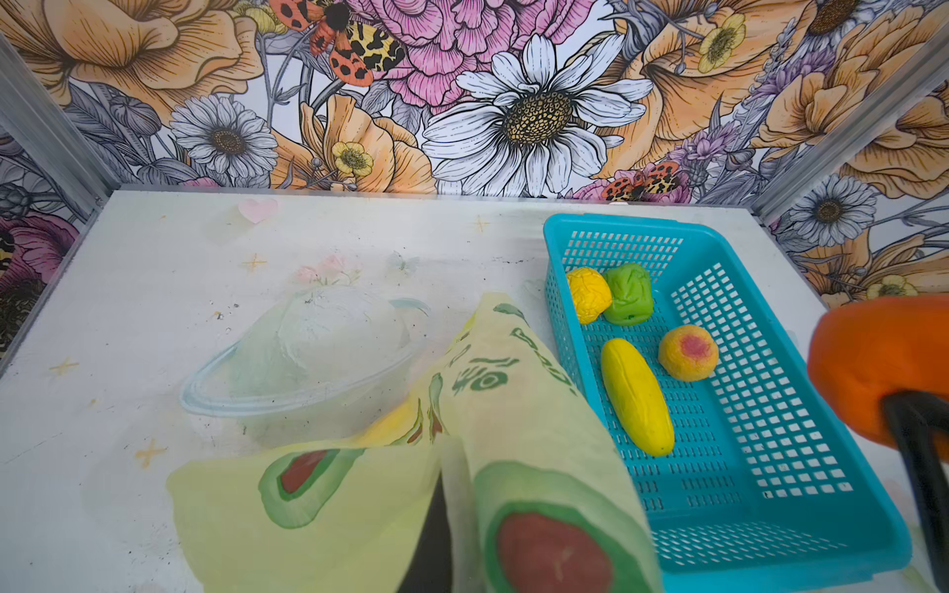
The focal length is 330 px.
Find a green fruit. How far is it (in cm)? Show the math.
Location: (628, 293)
Opposite edges: (628, 263), (628, 325)
Size in pixels = 325 - 263 = 62 px
Actual size: about 7.8 cm
Depth = focal length * actual size / size in pixels = 330 * 7.8 / 62 = 41.5 cm
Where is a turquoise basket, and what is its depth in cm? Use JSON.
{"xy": [616, 226], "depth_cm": 44.0}
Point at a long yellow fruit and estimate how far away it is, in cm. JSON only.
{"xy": [636, 396], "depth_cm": 37.0}
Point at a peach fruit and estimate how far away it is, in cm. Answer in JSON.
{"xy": [688, 352], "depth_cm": 40.7}
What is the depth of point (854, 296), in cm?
59.5
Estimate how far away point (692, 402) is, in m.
0.43
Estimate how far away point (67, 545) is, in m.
0.27
